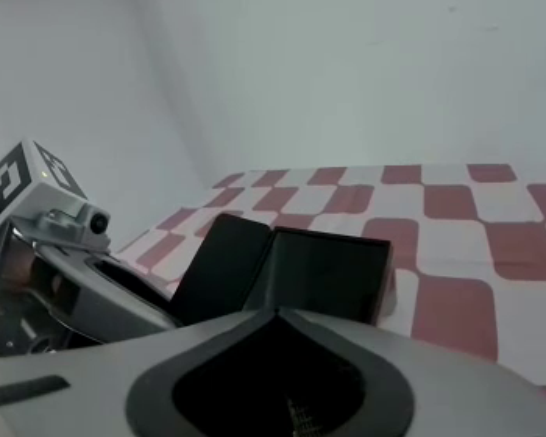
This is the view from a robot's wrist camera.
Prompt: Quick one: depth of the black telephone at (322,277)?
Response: About 0.12 m

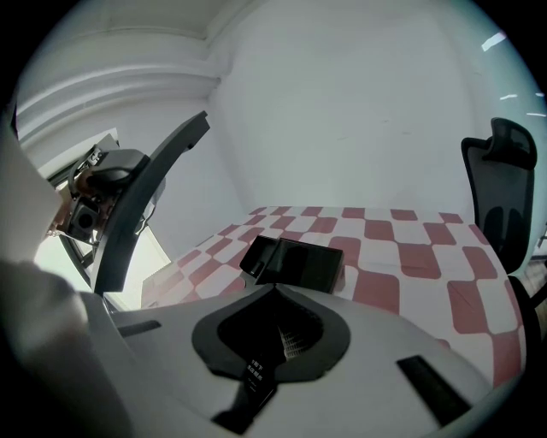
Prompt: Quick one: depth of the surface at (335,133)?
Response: About 0.71 m

